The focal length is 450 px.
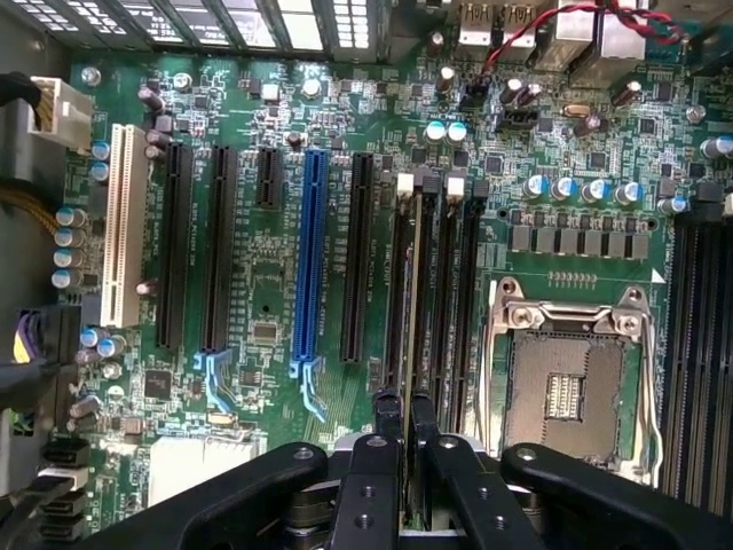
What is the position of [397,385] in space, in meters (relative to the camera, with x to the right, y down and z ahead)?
(0.014, 0.047, 0.201)

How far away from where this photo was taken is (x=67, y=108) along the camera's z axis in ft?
0.592

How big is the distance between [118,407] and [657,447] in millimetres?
241

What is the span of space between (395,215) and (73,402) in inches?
6.55

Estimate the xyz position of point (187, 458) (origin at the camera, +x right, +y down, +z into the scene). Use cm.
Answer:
(-7.7, 7.7, 19.4)

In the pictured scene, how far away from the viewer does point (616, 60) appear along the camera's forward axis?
0.171 meters

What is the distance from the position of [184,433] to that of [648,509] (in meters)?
0.184

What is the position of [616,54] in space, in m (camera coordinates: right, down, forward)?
(0.095, -0.085, 0.169)

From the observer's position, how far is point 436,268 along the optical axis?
0.197 meters

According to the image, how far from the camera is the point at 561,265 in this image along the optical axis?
19.8 cm

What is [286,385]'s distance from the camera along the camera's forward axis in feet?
0.662

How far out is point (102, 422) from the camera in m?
0.203

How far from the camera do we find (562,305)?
19.7cm

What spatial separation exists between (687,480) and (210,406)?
0.214 meters

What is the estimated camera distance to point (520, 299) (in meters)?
0.198

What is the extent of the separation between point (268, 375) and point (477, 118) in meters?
0.147

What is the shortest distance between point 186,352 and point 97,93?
12.4 centimetres

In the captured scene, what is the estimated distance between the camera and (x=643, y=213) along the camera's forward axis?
0.648ft
